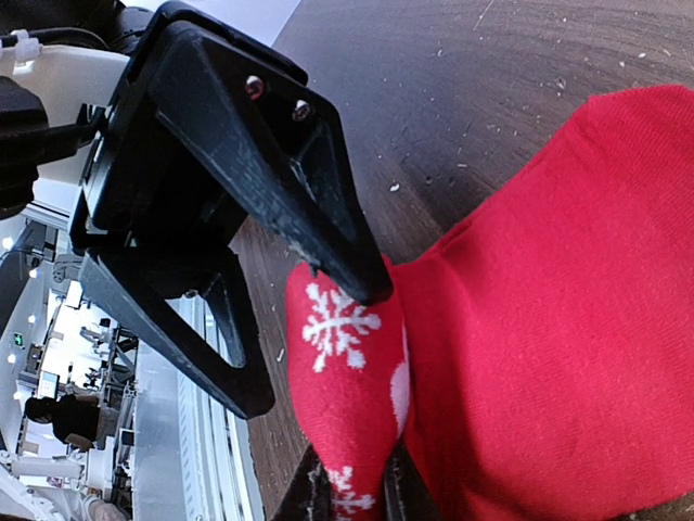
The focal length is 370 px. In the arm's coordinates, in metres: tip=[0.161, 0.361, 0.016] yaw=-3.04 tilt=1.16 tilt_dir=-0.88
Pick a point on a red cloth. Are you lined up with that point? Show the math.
Red cloth: pixel (548, 312)
Spot straight below the gripper: (390, 452)
Error right in the image ≈ 0.053 m
Error up in the image ≈ 0.030 m
Image right, in the arm's axes = (cos(yaw), sin(yaw)) = (cos(-3.04), sin(-3.04)) = (-0.995, -0.101)
Image up, in the arm's axes = (-sin(yaw), cos(yaw)) = (0.101, -0.995)
Move = error right × image right + error up × image up = 0.053 × (-0.995, -0.101) + 0.030 × (0.101, -0.995) = (-0.050, -0.035) m
New position = tip + move = (0.161, 0.361) + (-0.050, -0.035) = (0.111, 0.326) m
Distance to move = √((-0.050)² + (-0.035)²) = 0.061 m
Lined up (within 0.02 m)? 0.061 ≥ 0.02, so no
